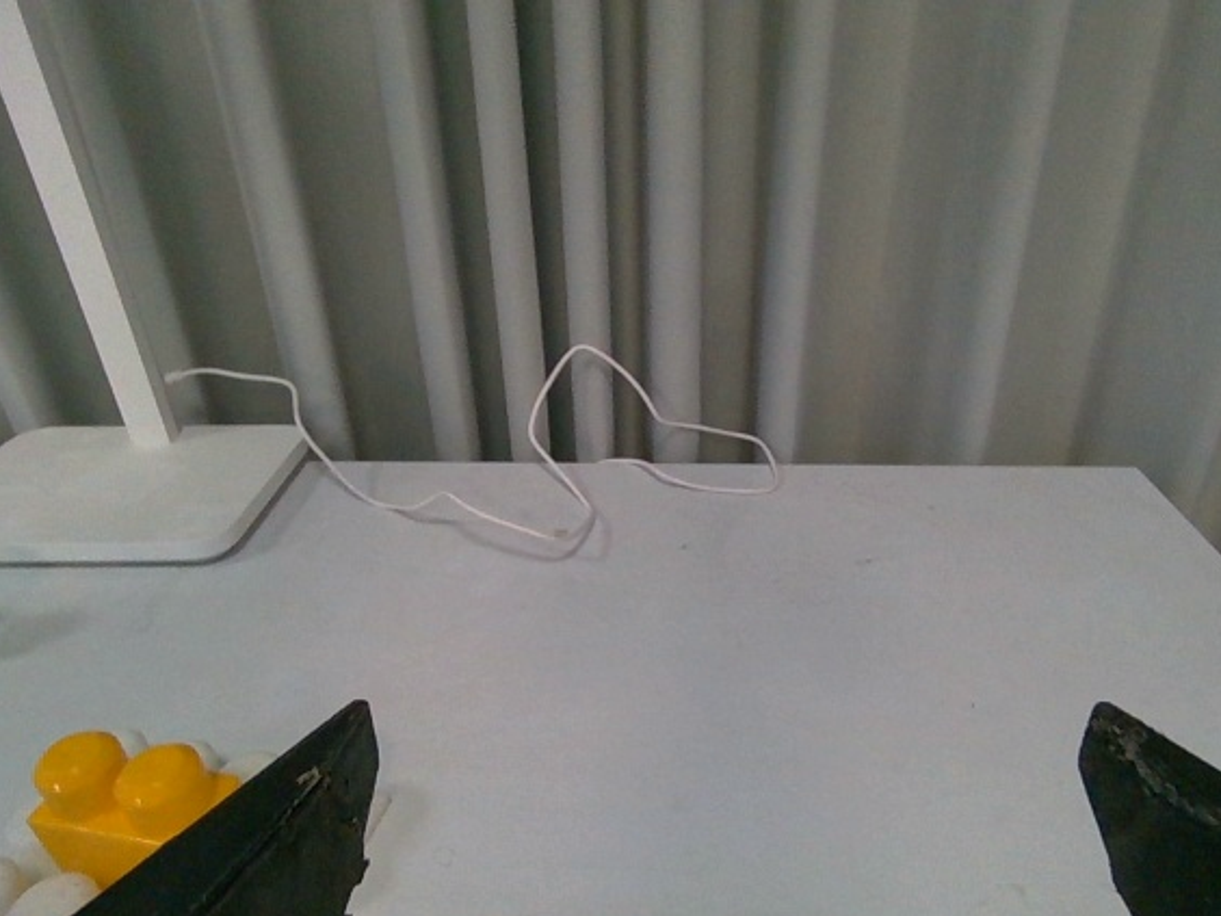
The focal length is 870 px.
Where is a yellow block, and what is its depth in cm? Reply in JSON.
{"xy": [109, 810], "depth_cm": 28.6}
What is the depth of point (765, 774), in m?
0.358
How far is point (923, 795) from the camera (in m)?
0.346
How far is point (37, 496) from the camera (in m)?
0.538
